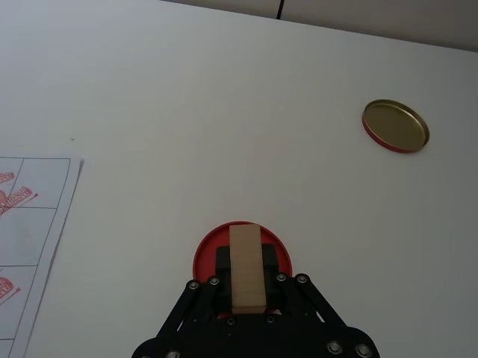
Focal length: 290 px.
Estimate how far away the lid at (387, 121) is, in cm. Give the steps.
Physical span ≈ 6.9 cm
Edge pixels: (365, 106), (424, 146)
Span in the image = √((424 - 365)² + (146 - 106)²) = 71 px
Distance from the camera = focal length · physical span / span in the image = 290 · 6.9 / 71 = 28.2 cm
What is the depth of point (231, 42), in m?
0.321
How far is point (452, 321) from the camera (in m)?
0.211
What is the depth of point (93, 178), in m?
0.222
